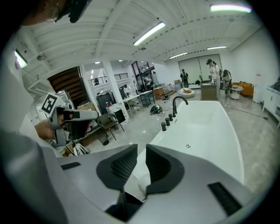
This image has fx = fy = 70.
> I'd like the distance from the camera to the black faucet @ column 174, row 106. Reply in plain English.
The black faucet @ column 174, row 106 sits 0.80 metres from the camera.
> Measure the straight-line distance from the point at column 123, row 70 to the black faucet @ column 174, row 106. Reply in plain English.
The distance separating the point at column 123, row 70 and the black faucet @ column 174, row 106 is roughly 8.73 metres.
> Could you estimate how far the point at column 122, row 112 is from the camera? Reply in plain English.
The range from the camera to the point at column 122, row 112 is 2.21 metres.
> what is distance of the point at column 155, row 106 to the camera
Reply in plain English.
The point at column 155, row 106 lies at roughly 2.53 metres from the camera.
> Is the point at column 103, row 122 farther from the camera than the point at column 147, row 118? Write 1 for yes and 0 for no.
0
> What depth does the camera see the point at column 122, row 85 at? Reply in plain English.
The camera sees the point at column 122, row 85 at a depth of 7.95 metres.
